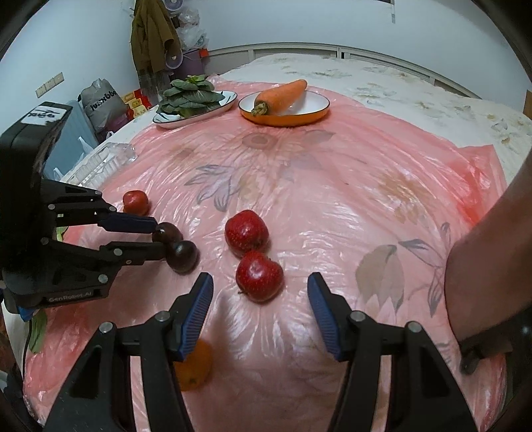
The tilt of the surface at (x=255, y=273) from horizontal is 15°.
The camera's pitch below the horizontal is 51°.
